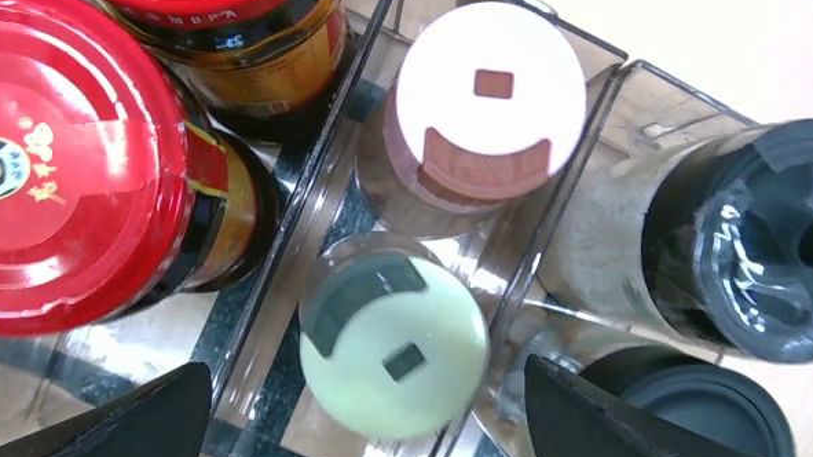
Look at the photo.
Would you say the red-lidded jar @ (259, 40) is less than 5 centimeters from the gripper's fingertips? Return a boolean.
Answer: false
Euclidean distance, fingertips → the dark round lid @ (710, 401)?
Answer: 8.8 centimeters
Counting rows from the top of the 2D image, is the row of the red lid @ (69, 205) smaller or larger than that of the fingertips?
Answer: smaller
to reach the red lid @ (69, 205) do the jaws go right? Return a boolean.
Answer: false
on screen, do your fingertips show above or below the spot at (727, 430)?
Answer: above
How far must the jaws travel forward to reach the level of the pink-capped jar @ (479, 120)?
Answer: 3.4 centimeters
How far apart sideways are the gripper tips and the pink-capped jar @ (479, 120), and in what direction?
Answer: 2.8 centimeters to the right
